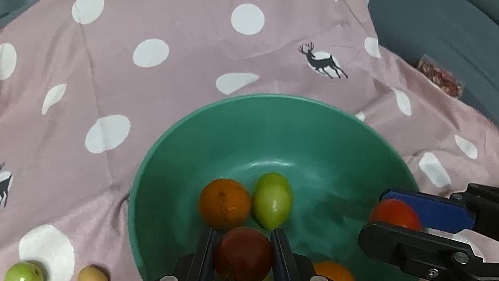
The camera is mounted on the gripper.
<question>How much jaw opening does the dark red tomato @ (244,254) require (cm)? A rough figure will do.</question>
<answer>3</answer>
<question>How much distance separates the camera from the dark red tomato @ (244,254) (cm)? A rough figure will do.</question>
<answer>10</answer>
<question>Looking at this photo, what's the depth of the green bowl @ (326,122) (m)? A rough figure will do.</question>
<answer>0.22</answer>
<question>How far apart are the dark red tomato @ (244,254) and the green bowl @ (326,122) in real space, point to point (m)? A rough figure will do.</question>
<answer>0.16</answer>
